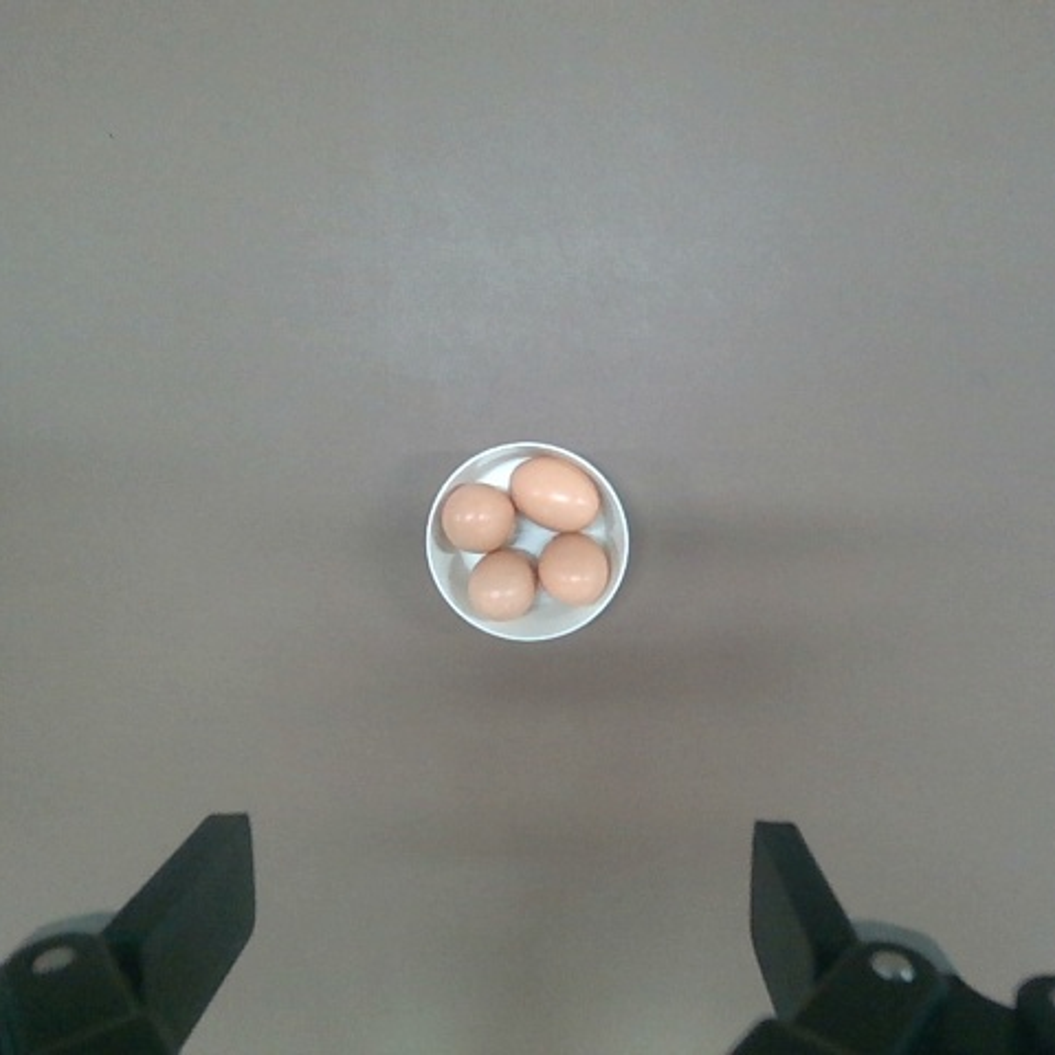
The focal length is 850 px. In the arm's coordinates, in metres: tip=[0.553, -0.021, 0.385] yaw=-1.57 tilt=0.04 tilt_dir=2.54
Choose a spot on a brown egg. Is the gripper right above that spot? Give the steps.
Brown egg: pixel (572, 561)
Spot straight below the gripper: (554, 544)
Error right in the image ≈ 0.011 m
Error up in the image ≈ -0.008 m
Image right, in the arm's axes = (cos(yaw), sin(yaw)) = (cos(-1.57), sin(-1.57)) = (0.001, -1.000)
Image up, in the arm's axes = (-sin(yaw), cos(yaw)) = (1.000, 0.001)
Move = error right × image right + error up × image up = 0.011 × (0.001, -1.000) + (-0.008) × (1.000, 0.001) = (-0.008, -0.011) m
Target = tip + move = (0.553, -0.021) + (-0.008, -0.011) = (0.545, -0.032) m
Distance to move = √((-0.008)² + (-0.011)²) = 0.014 m
Lined up (within 0.02 m)? 0.014 < 0.02, so yes
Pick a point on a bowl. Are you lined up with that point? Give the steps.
Bowl: pixel (548, 620)
Spot straight below the gripper: (554, 544)
Error right in the image ≈ -0.004 m
Error up in the image ≈ -0.046 m
Image right, in the arm's axes = (cos(yaw), sin(yaw)) = (cos(-1.57), sin(-1.57)) = (0.001, -1.000)
Image up, in the arm's axes = (-sin(yaw), cos(yaw)) = (1.000, 0.001)
Move = error right × image right + error up × image up = -0.004 × (0.001, -1.000) + (-0.046) × (1.000, 0.001) = (-0.046, 0.004) m
Target = tip + move = (0.553, -0.021) + (-0.046, 0.004) = (0.507, -0.017) m
Distance to move = √((-0.046)² + 0.004²) = 0.046 m
Lined up (within 0.02 m)? 0.046 ≥ 0.02, so no
